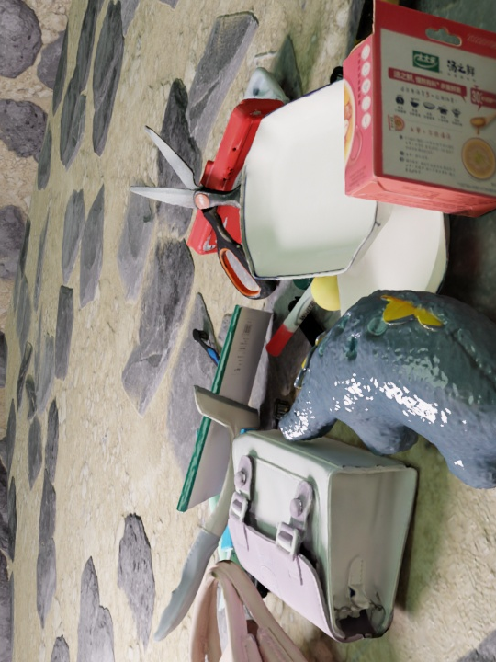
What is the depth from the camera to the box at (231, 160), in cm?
98.0
